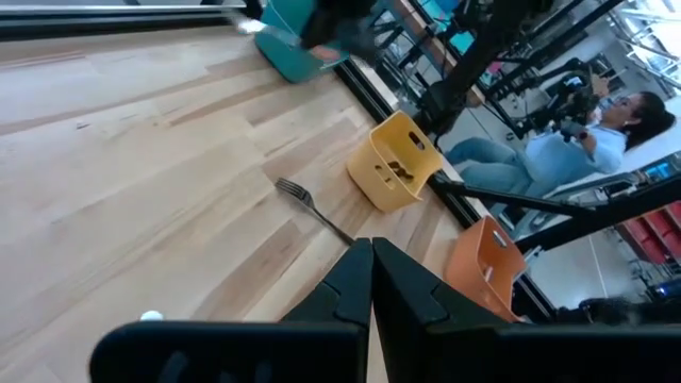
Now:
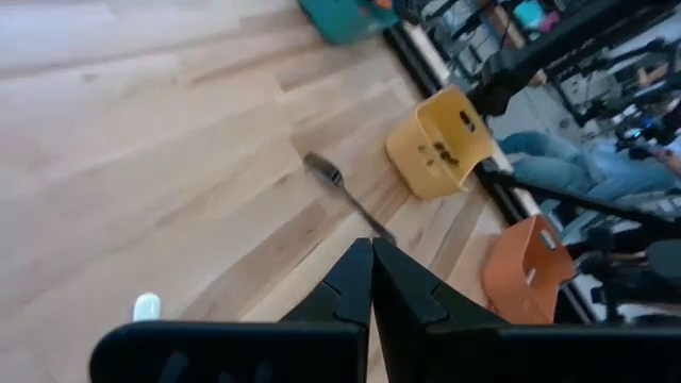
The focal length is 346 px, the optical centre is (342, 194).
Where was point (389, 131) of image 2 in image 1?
[349, 154]
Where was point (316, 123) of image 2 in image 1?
[283, 152]
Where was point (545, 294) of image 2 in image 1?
[502, 287]
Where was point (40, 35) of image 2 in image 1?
[35, 93]
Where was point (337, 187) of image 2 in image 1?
[308, 207]
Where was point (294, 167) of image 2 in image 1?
[268, 192]
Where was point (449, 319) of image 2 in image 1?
on the gripper
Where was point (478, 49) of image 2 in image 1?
[424, 75]
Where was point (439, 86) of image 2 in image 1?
[389, 112]
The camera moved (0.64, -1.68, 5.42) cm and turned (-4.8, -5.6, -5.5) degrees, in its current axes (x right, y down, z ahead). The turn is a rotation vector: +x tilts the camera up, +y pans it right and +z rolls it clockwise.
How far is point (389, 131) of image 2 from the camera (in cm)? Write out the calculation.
Same point in image 1: (349, 154)
Lens distortion: small
With the camera's turn undone = (349, 154) rotated by (4.8, 5.6, 5.5) degrees = (389, 126)
Parallax in y = 126 - 131 = -5 px, too small to triangulate
Depth: about 57.5 cm
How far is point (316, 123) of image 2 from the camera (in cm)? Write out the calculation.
Same point in image 1: (283, 152)
Lens distortion: small
With the camera's turn undone = (283, 152) rotated by (4.8, 5.6, 5.5) degrees = (322, 119)
Parallax in x = 322 - 316 = 6 px, too small to triangulate
Depth: about 46.8 cm
